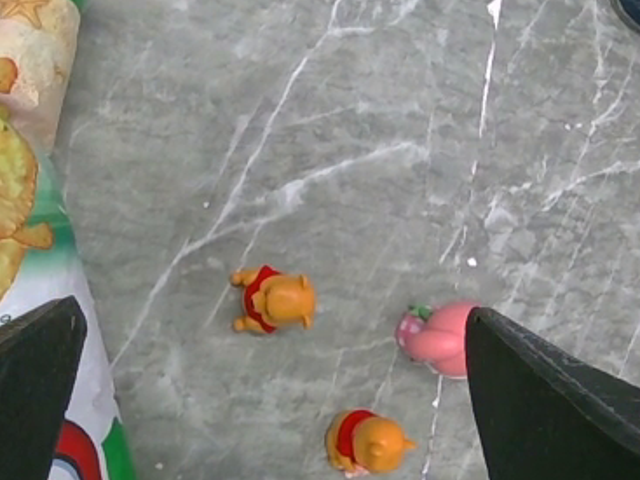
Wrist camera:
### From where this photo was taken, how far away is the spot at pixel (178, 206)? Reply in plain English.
The spot at pixel (178, 206) appears at a camera distance of 329 mm.

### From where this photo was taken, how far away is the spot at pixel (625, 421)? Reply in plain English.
The spot at pixel (625, 421) appears at a camera distance of 84 mm.

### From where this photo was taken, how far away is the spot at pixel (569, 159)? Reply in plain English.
The spot at pixel (569, 159) appears at a camera distance of 448 mm.

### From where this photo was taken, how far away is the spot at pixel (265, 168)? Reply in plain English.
The spot at pixel (265, 168) appears at a camera distance of 352 mm.

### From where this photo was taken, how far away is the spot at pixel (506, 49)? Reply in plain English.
The spot at pixel (506, 49) appears at a camera distance of 431 mm.

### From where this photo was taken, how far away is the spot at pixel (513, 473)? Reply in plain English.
The spot at pixel (513, 473) appears at a camera distance of 115 mm.

